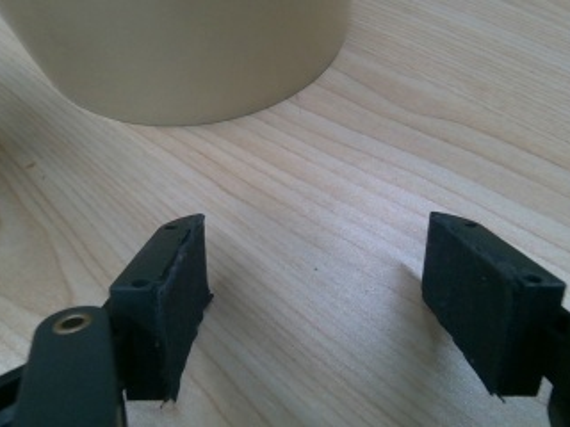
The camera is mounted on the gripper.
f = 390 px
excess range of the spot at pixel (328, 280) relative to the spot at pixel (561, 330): 0.043 metres.
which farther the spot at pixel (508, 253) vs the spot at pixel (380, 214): The spot at pixel (380, 214).
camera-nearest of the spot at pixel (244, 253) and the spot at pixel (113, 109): The spot at pixel (244, 253).
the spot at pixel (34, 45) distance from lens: 0.124 metres.
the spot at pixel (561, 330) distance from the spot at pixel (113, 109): 0.139 metres.
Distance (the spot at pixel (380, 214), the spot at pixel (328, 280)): 0.027 metres.
